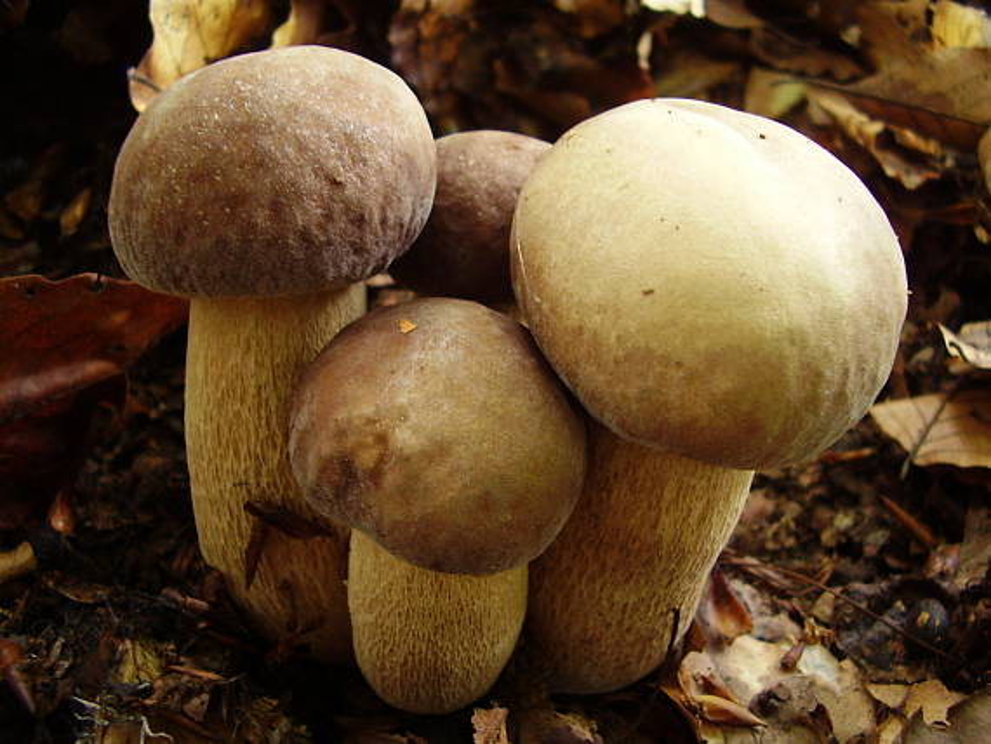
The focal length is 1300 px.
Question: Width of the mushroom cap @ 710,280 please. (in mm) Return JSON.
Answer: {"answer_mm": 65}

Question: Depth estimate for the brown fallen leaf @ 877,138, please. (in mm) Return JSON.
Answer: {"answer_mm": 346}

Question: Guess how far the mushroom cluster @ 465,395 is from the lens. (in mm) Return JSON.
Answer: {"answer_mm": 215}

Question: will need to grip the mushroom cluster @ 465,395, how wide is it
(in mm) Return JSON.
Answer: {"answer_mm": 127}

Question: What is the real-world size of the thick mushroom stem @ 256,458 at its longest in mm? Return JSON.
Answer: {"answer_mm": 65}

